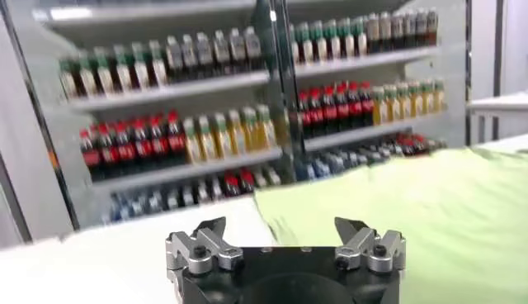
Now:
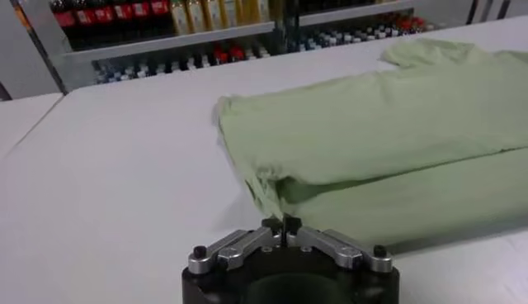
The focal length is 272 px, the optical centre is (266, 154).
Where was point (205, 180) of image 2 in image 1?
out of view
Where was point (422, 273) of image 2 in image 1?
out of view
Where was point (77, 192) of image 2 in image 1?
out of view
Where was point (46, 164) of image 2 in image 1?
out of view
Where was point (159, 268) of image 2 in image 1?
out of view
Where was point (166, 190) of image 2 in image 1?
out of view
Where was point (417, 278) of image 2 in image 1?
out of view
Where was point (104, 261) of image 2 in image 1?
out of view
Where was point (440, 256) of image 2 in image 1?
out of view
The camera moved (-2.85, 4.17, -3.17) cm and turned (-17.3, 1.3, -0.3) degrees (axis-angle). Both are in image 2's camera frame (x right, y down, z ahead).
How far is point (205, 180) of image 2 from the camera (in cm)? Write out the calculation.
In image 1: out of view, so can't triangulate
Depth ≈ 30.1 cm
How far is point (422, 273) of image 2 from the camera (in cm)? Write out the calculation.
In image 1: out of view, so can't triangulate
Depth ≈ 21.1 cm
